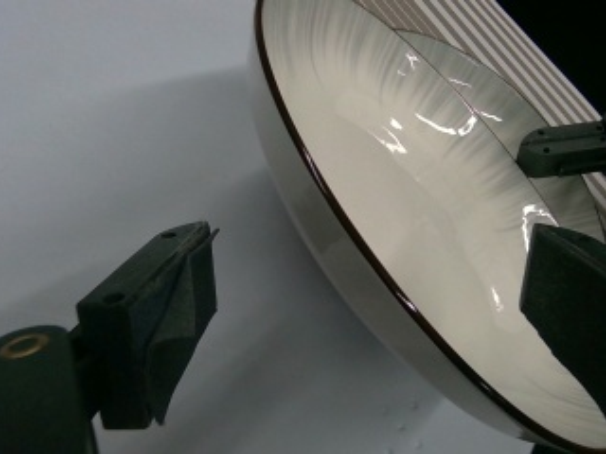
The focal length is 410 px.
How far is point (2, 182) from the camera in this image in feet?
0.466

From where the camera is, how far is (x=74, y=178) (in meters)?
0.153

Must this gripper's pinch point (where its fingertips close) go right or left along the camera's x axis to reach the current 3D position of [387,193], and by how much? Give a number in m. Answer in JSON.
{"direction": "right", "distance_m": 0.026}

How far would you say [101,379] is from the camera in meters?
0.067

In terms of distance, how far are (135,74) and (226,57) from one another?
0.048m

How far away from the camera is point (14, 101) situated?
6.16 inches

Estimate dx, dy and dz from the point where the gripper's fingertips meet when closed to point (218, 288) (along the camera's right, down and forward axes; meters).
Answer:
(-0.048, 0.015, 0.043)

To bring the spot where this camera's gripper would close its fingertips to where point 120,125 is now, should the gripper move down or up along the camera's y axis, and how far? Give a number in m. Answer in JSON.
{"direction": "up", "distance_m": 0.048}

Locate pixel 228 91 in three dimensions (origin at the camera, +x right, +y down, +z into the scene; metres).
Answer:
(-0.036, -0.066, 0.202)

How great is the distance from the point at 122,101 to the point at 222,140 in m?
0.043

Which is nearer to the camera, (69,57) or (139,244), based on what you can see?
(139,244)

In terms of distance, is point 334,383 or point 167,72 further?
point 167,72

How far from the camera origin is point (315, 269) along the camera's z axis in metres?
0.177

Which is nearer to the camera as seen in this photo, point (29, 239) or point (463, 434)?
point (29, 239)

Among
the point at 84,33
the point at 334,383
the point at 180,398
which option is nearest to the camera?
the point at 180,398

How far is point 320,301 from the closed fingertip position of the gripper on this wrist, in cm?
6.4

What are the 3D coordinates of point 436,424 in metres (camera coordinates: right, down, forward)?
(0.055, 0.082, 0.166)

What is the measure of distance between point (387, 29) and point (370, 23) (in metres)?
0.013

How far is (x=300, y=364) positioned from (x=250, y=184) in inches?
3.11

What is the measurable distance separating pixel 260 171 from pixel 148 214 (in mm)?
54

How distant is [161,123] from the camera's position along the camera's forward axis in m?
0.178

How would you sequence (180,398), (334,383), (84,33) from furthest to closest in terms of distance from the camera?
(84,33)
(334,383)
(180,398)

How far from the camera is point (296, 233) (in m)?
0.181

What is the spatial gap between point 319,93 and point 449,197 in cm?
9.3

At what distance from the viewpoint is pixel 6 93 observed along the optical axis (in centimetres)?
15.7

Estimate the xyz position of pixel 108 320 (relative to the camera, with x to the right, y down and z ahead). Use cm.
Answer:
(-2.9, 1.4, 6.4)

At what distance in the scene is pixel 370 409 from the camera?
15.8cm
